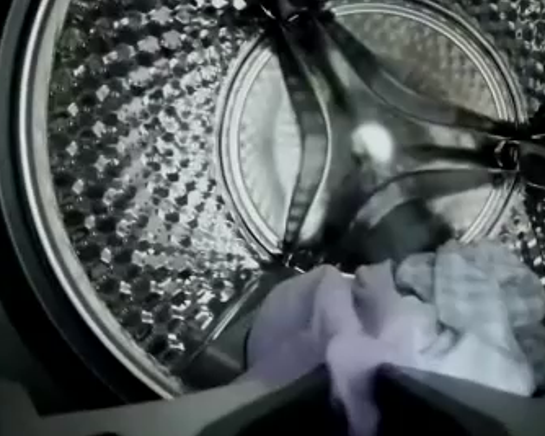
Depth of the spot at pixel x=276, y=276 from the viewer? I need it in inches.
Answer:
16.7
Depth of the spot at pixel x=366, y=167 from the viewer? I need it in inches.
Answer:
16.3
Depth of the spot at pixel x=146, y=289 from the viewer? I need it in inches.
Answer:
10.4
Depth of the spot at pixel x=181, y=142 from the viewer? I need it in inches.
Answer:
15.1
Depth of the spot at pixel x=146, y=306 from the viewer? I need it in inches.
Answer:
10.0
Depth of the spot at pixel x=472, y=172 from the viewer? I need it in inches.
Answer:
13.2
